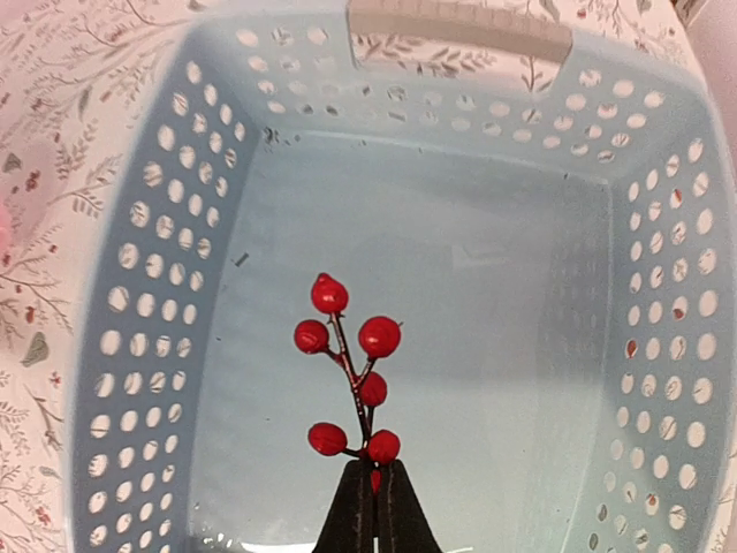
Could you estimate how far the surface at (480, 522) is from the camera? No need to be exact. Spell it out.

Fifteen centimetres.

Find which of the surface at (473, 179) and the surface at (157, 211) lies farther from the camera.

The surface at (473, 179).

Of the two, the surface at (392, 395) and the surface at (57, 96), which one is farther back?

The surface at (57, 96).

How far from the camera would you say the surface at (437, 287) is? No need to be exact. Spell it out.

Eighteen centimetres.

